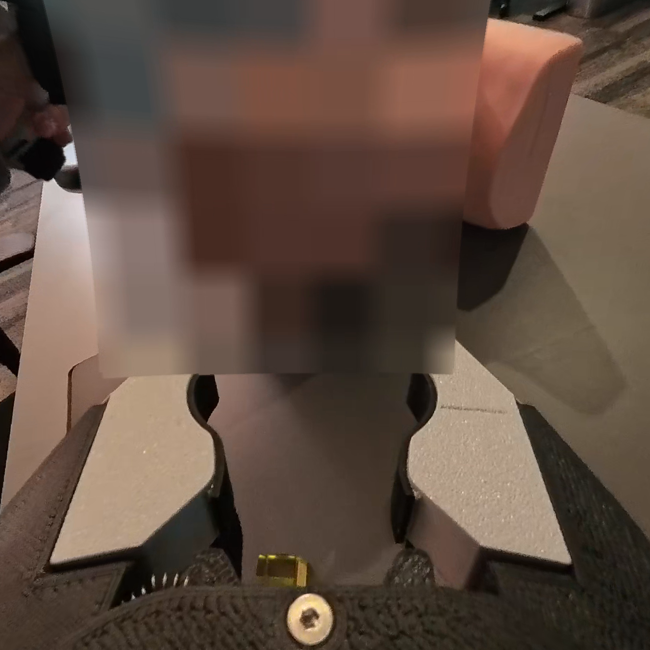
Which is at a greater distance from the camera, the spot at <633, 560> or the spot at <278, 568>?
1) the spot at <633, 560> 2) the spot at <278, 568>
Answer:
2)
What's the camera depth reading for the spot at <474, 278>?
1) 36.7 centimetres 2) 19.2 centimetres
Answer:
1)
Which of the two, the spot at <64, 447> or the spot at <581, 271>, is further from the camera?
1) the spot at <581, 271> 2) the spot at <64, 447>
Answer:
1)
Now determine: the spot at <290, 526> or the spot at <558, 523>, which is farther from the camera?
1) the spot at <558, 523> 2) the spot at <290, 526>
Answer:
2)
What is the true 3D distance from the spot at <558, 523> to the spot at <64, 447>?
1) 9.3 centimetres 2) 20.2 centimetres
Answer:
1)
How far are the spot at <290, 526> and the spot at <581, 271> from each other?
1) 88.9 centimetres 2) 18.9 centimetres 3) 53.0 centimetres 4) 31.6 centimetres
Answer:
4)
